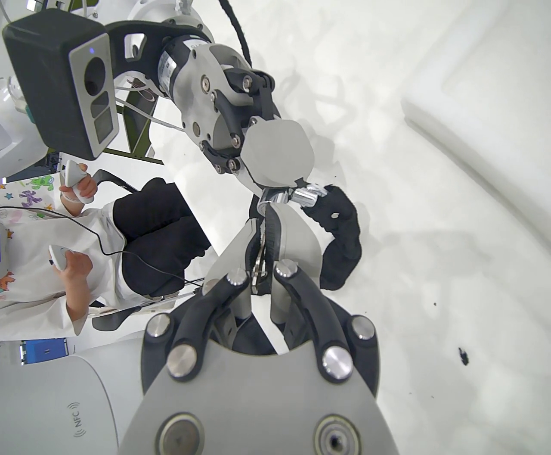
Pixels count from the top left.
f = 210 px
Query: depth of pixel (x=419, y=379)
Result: 17.5 centimeters
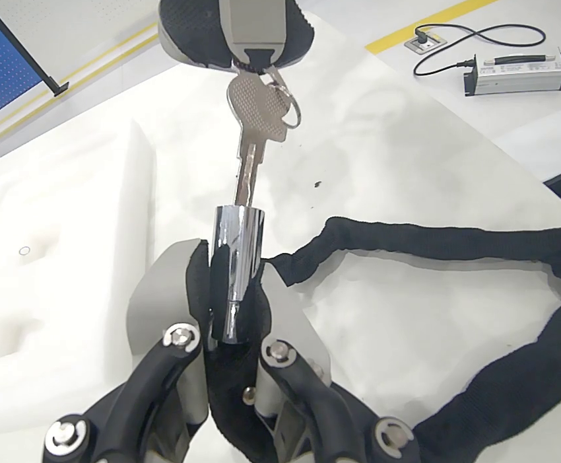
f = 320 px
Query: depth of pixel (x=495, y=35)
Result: 138.0 centimeters
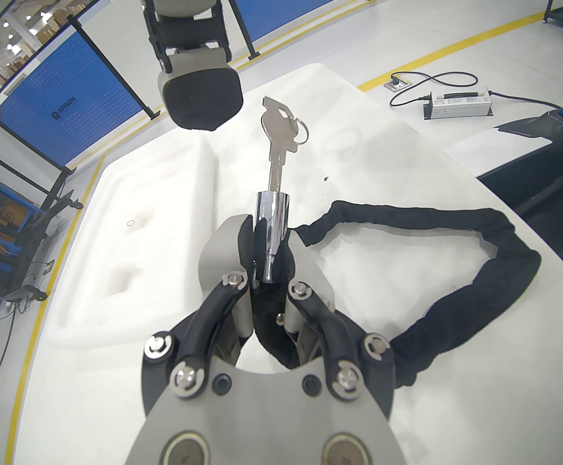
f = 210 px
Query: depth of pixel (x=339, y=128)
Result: 31.0 centimeters
